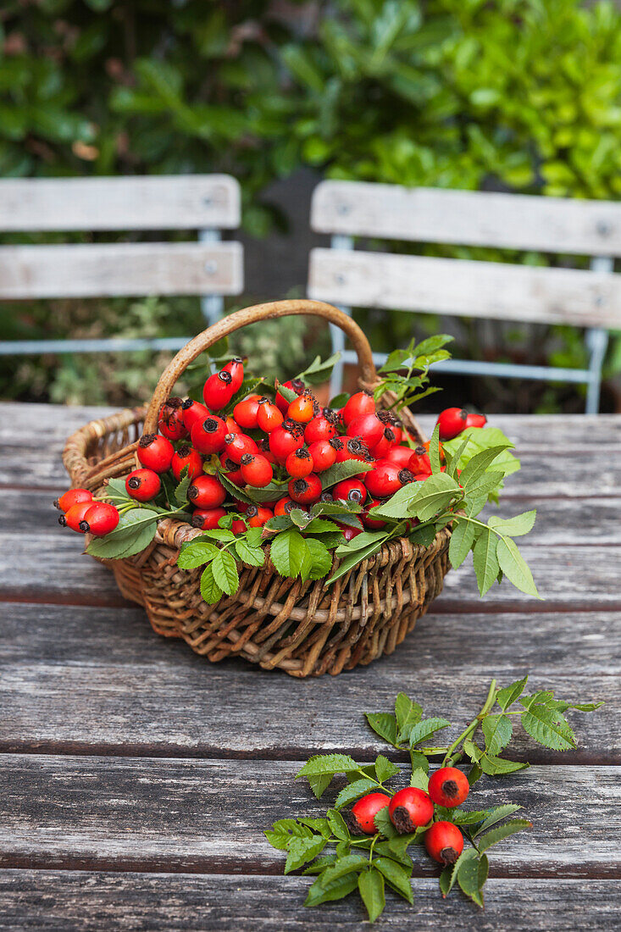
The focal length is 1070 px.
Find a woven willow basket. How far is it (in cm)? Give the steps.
Position in the image: (261, 590)
Edge pixels: (113, 415), (379, 655)
Span in pixels = sqrt((379 - 113)**2 + (655 - 415)**2) = 358 px
True span ~ 19.7 cm
Distance = focal length * true span / span in pixels = 1070 * 19.7 / 358 = 58.9 cm
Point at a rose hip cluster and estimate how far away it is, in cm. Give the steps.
Position in the image: (265, 456)
Edge pixels: (59, 501), (466, 422)
Span in pixels = sqrt((466 - 59)**2 + (501 - 422)**2) = 415 px
True span ~ 22.4 cm
Distance = focal length * true span / span in pixels = 1070 * 22.4 / 415 = 57.8 cm
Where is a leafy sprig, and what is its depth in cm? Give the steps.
Position in the image: (388, 845)
Edge pixels: (287, 873), (598, 705)
Span in pixels = sqrt((598 - 287)**2 + (873 - 705)**2) = 353 px
True span ~ 16.7 cm
Distance = focal length * true span / span in pixels = 1070 * 16.7 / 353 = 50.6 cm
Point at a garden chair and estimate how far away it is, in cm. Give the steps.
Position in the image: (471, 276)
Edge pixels: (312, 225), (619, 292)
Span in pixels = sqrt((619 - 312)**2 + (292 - 225)**2) = 314 px
True span ~ 33.3 cm
Distance = focal length * true span / span in pixels = 1070 * 33.3 / 314 = 113.5 cm
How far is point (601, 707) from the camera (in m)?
0.593
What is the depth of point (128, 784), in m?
0.534
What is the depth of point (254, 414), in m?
0.592
